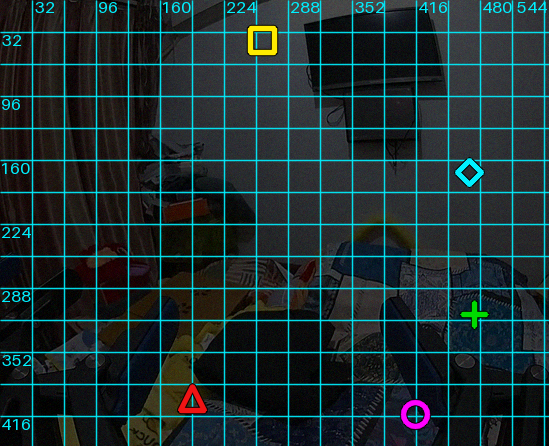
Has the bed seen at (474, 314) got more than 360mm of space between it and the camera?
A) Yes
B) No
A
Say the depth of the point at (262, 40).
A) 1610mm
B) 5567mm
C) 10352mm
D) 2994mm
A
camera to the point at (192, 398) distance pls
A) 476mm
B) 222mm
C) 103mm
A
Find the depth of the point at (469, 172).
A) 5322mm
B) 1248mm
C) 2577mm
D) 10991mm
B
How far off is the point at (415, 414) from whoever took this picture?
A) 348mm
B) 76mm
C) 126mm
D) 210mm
A
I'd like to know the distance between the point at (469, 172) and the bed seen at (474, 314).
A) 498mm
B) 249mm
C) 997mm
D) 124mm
C
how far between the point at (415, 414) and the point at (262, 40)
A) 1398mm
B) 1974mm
B
